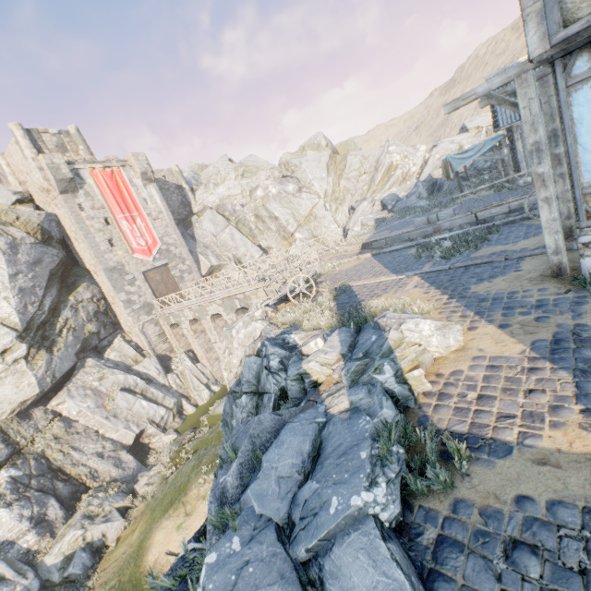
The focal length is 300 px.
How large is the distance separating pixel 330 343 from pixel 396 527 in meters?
4.04

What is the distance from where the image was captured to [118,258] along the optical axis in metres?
26.1

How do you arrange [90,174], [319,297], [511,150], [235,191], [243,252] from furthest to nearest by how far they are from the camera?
[235,191], [243,252], [90,174], [511,150], [319,297]

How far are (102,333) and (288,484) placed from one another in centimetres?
2684

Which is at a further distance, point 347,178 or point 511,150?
point 347,178

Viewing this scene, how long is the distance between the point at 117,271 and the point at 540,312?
28.7 m

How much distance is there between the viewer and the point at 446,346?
5.24 m

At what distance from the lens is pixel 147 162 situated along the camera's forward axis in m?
29.6

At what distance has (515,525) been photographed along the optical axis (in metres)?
2.59

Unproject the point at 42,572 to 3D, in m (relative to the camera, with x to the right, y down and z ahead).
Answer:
(-12.07, 13.26, 14.12)

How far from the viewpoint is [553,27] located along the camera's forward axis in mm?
4281

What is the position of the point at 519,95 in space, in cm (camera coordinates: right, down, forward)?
(406, -363, 536)

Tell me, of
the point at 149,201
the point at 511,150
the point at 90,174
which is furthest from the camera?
the point at 149,201

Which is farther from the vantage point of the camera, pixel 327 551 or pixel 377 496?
pixel 377 496

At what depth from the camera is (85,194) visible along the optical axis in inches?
981

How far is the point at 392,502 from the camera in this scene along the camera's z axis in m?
2.96

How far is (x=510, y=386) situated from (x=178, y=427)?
2499cm

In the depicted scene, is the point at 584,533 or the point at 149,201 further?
the point at 149,201

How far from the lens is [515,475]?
2.97m

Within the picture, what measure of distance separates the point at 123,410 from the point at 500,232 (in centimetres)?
2538

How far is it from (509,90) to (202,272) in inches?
1213

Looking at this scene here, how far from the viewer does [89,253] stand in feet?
81.4

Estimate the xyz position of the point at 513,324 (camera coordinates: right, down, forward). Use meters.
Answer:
(3.89, 0.52, 5.26)
